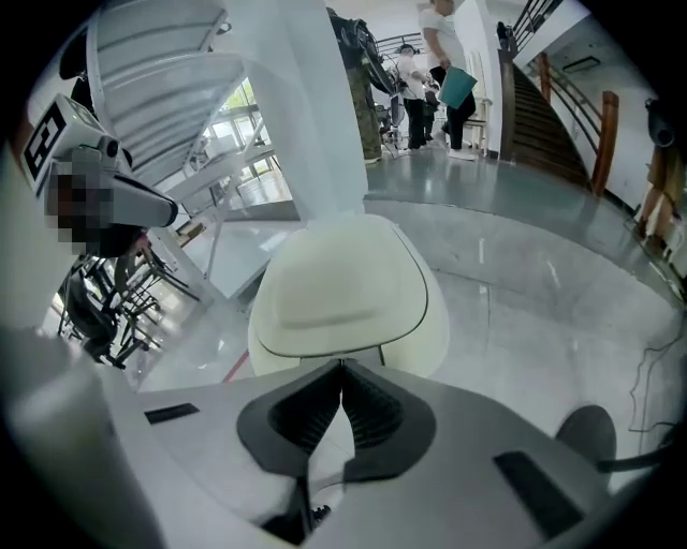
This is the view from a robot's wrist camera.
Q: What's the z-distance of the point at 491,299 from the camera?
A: I'd say 51.8 cm.
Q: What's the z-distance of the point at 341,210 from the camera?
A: I'd say 58.0 cm.
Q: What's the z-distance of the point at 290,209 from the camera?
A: I'd say 91.3 cm.
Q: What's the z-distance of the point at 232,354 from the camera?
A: I'd say 58.3 cm.
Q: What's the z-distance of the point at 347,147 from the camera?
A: I'd say 48.9 cm.
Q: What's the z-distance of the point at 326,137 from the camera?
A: I'd say 40.9 cm.
